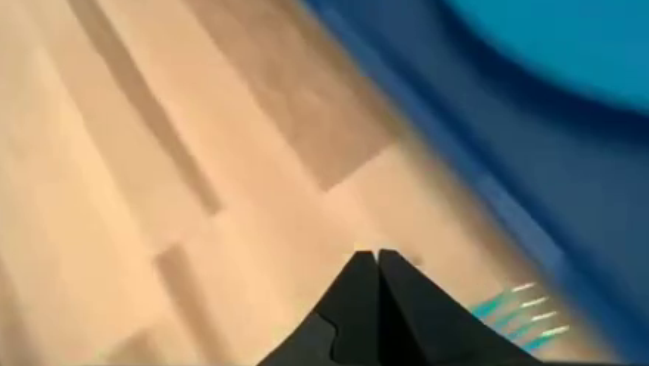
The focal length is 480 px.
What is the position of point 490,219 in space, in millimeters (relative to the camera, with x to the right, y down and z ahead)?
(57, 12, 166)

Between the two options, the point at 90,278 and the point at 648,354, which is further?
the point at 90,278

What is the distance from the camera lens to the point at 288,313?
0.171 meters

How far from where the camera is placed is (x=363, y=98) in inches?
7.33

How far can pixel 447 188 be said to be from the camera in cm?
17.1

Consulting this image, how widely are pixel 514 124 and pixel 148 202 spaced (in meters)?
0.142

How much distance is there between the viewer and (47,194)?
20.3cm

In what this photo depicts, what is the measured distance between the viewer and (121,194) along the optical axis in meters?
0.196

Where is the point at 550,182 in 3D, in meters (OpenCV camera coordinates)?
(0.076, 0.000, 0.164)

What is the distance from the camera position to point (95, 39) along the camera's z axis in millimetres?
220

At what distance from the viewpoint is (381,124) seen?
18.2 cm

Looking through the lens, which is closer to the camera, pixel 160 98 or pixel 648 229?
pixel 648 229

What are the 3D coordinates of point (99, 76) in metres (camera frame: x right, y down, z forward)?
(-0.100, -0.047, 0.214)

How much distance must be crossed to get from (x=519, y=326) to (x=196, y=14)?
17.8cm

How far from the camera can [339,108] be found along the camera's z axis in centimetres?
18.7

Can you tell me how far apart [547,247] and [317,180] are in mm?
82

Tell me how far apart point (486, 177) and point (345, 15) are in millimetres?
86

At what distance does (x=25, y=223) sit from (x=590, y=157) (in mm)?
221

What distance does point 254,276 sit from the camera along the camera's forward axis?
177 mm

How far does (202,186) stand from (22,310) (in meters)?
0.089
